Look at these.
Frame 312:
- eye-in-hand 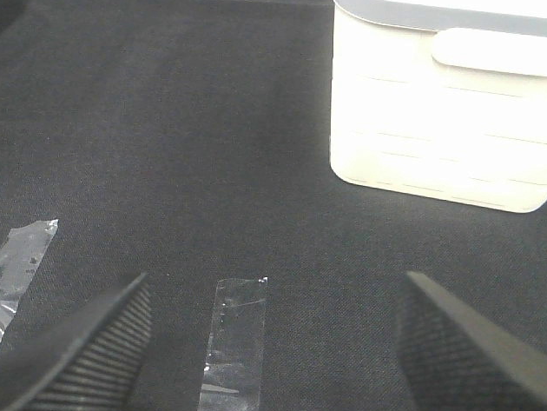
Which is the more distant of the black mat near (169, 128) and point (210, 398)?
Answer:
the black mat near (169, 128)
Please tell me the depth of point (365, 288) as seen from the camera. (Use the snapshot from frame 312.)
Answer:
approximately 38.1 cm
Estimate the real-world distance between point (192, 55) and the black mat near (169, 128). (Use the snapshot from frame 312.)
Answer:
approximately 14.3 cm
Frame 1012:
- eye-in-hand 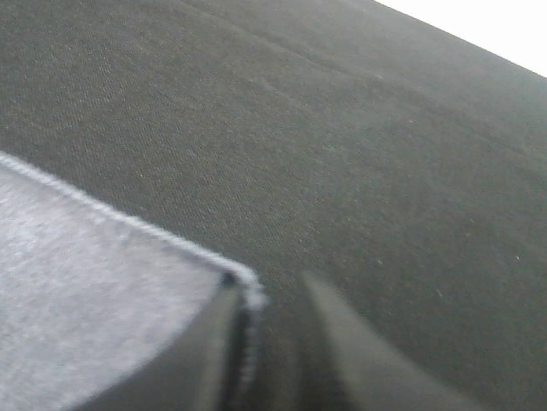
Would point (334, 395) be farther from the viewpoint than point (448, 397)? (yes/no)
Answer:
yes
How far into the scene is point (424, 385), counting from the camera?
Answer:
approximately 6.9 cm
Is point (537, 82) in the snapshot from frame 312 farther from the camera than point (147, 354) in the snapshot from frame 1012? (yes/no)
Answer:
yes
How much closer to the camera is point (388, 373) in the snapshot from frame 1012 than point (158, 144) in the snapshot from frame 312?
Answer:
41.0 cm
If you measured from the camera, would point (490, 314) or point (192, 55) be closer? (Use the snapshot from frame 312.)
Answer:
point (490, 314)
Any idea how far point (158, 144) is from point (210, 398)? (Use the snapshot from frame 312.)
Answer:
approximately 27.3 cm
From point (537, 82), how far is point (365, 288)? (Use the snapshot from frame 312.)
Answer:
approximately 20.3 cm
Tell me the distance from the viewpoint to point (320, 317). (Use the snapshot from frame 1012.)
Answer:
approximately 10.3 cm
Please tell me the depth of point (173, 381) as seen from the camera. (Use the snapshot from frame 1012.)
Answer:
approximately 7.0 cm
